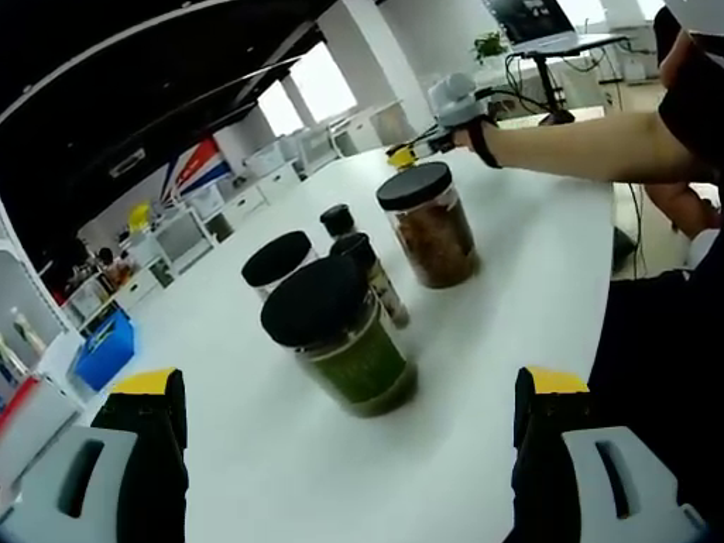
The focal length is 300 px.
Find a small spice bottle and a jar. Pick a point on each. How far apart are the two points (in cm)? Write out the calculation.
Small spice bottle: pixel (356, 246), depth ≈ 27.1 cm
Jar: pixel (421, 203), depth ≈ 28.2 cm
Offset across the image ≈ 7.5 cm
Depth offset = 28.2 − 27.1 = 1.1 cm
Straight-line distance = √(offset across the image² + depth offset²) = √(7.5² + 1.1²) = 7.6 cm
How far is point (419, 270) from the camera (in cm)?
33.1
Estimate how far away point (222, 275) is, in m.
0.759
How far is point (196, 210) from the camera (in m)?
2.189
